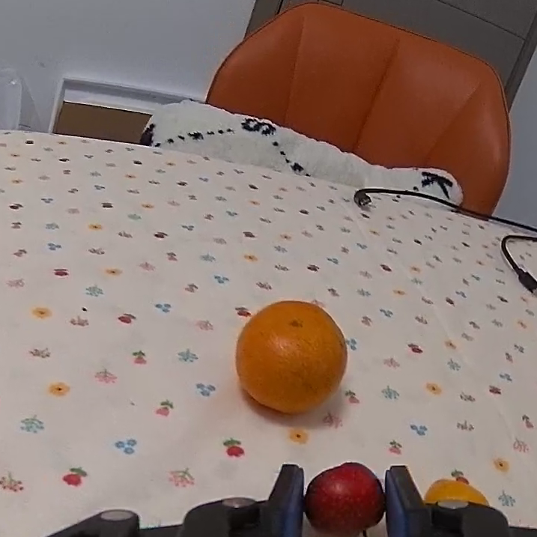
A straight line from the large orange at (292, 356) to the red fruit at (342, 504) would be seventy millimetres long.
In reality, the large orange at (292, 356) is forty-one millimetres wide.
Of the large orange at (292, 356) and the red fruit at (342, 504), the lower depth value goes to the red fruit.
